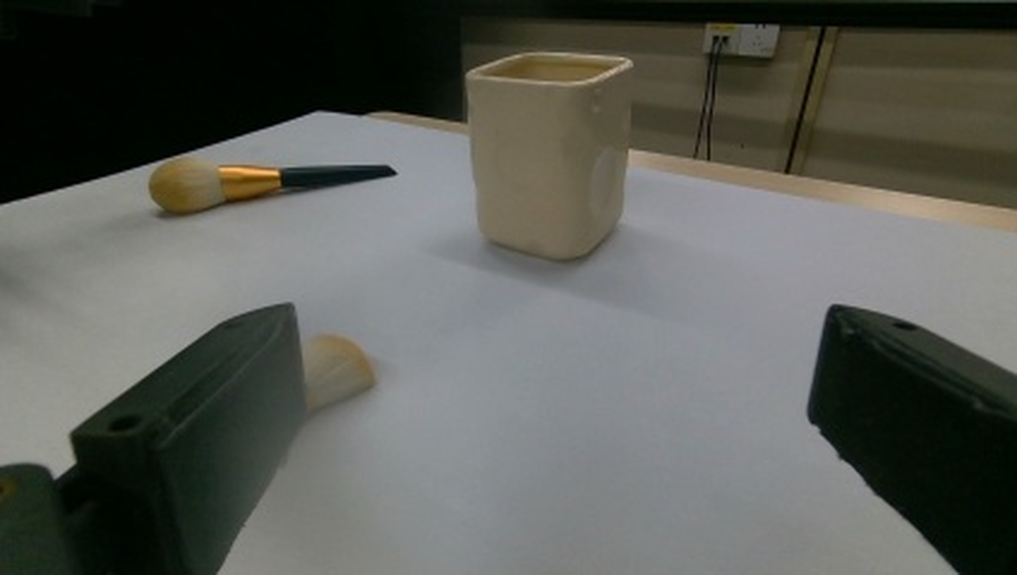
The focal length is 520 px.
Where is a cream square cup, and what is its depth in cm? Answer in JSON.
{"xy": [548, 101], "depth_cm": 27.0}
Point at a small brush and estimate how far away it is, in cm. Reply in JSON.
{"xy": [193, 185], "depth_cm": 40.6}
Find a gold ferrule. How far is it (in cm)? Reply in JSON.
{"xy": [248, 180], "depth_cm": 42.8}
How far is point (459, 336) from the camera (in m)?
0.271
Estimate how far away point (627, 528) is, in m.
0.177
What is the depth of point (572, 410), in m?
0.223
